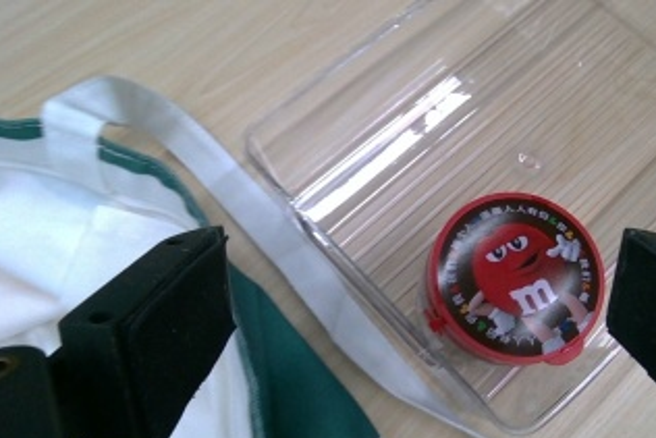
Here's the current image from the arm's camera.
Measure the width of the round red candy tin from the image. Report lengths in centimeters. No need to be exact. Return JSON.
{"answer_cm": 6}
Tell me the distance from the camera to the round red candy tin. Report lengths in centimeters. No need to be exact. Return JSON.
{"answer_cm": 17}
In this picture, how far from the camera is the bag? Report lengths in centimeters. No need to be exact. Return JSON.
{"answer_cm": 20}
